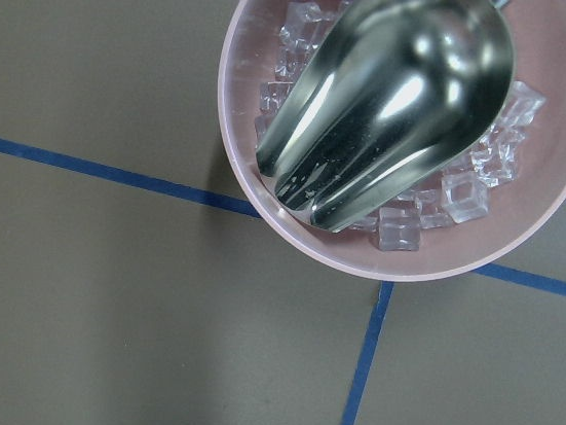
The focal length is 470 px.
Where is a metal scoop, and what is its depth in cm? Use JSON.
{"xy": [406, 82], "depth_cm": 26.2}
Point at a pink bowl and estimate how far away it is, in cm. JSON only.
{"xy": [524, 203], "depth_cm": 27.8}
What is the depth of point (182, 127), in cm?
35.1
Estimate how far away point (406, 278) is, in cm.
25.7
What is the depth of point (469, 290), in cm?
35.2
